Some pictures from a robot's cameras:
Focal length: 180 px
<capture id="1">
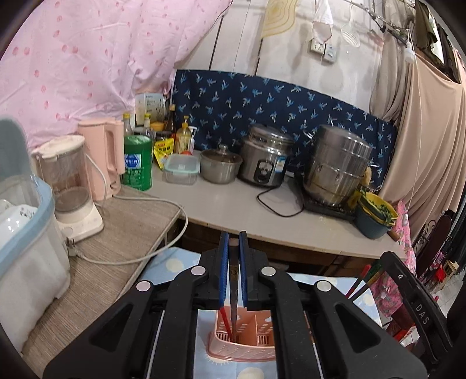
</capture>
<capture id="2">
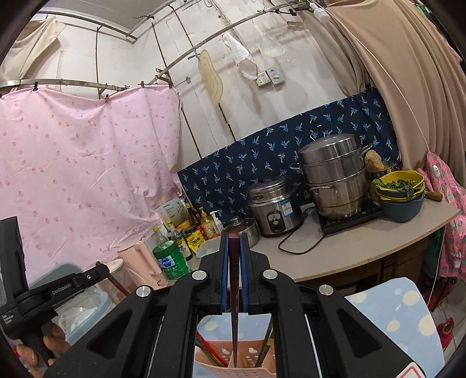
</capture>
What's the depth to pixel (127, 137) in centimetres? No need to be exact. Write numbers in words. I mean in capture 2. ninety-one centimetres
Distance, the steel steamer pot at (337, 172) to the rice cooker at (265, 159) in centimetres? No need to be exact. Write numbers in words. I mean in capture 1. thirty-one centimetres
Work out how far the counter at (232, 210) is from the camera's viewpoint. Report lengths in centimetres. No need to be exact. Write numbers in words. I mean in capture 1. sixty-three centimetres
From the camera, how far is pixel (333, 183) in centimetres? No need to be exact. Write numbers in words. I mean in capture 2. sixty centimetres
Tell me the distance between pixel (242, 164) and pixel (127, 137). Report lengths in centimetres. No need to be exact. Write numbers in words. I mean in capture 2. seventy-three centimetres
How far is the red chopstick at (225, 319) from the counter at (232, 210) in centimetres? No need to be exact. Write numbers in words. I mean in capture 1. forty-three centimetres
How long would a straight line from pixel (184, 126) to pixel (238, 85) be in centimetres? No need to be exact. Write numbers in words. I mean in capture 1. thirty-seven centimetres
